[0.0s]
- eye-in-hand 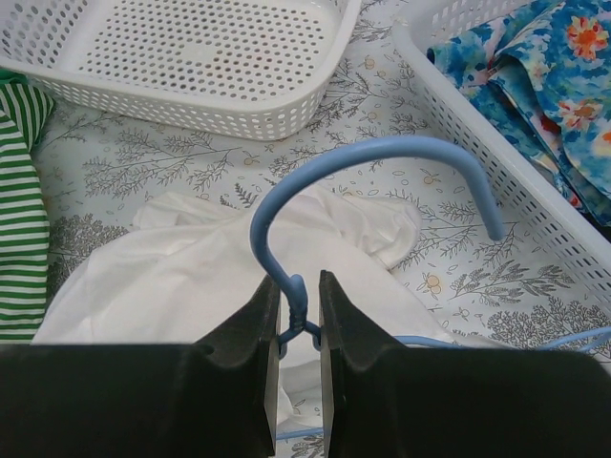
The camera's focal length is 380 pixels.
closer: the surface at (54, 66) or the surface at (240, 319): the surface at (240, 319)
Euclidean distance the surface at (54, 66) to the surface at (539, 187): 19.6 inches
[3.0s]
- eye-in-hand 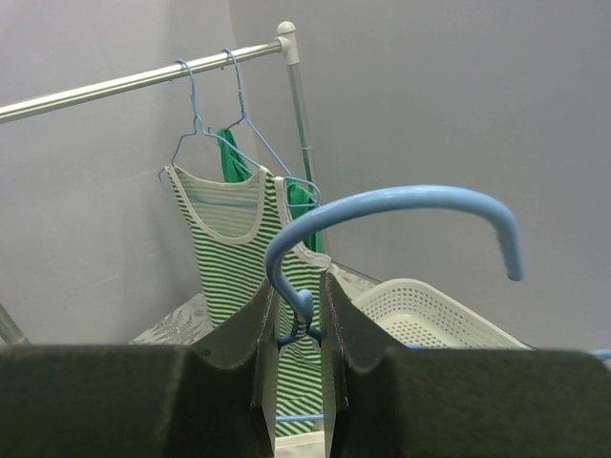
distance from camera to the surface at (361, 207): 3.4 inches
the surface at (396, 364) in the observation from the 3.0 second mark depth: 1.4 inches
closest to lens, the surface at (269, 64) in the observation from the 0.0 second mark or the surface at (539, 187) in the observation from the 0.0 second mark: the surface at (539, 187) in the observation from the 0.0 second mark
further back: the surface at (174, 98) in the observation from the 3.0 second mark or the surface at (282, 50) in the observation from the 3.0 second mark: the surface at (174, 98) in the observation from the 3.0 second mark
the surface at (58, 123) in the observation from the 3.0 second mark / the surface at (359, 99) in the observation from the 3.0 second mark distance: 21.8 inches
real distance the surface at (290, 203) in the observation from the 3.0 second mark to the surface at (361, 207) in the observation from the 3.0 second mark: 18.6 inches
